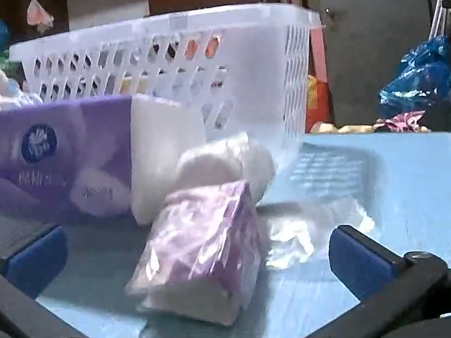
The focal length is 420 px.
Of the purple sachet packet near column 199, row 263 and the basket, which lies nearer to the camera?
Pretty sure it's the purple sachet packet.

Width of the purple sachet packet near column 199, row 263 please.
About 2 inches across.

